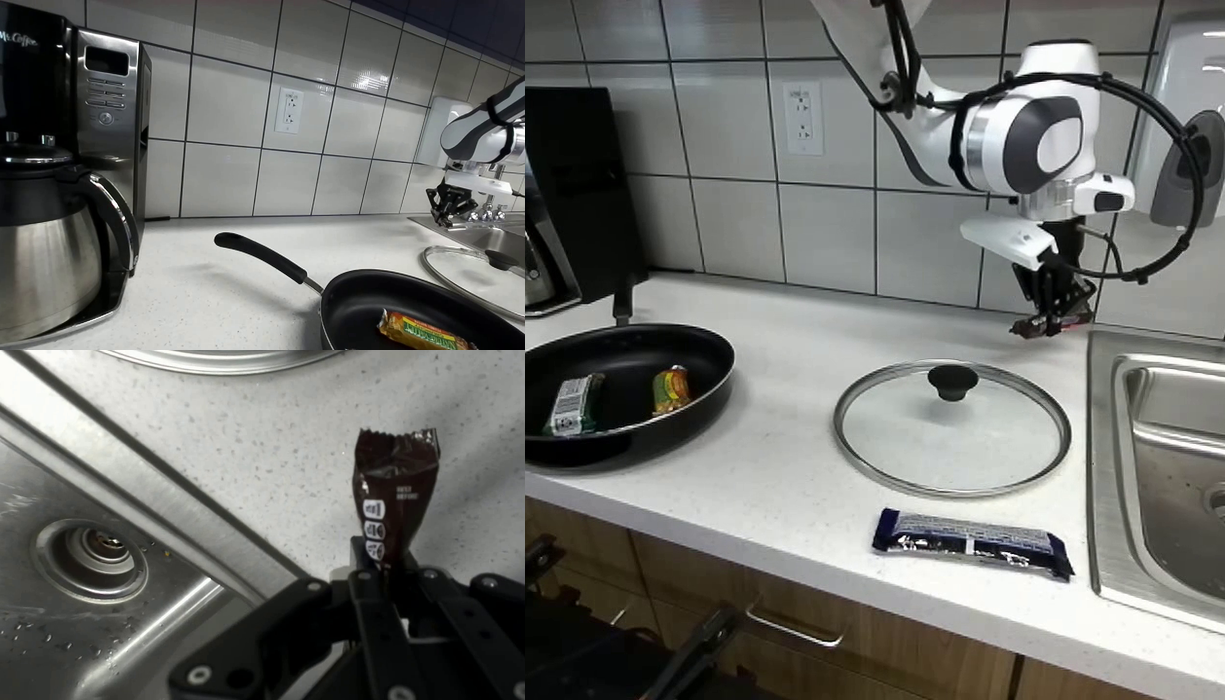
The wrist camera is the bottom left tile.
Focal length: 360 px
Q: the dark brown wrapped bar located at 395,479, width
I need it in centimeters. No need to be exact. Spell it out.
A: three centimetres
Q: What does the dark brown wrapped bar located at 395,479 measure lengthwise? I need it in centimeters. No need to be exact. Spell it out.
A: five centimetres
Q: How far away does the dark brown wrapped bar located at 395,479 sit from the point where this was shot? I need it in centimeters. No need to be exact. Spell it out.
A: thirteen centimetres
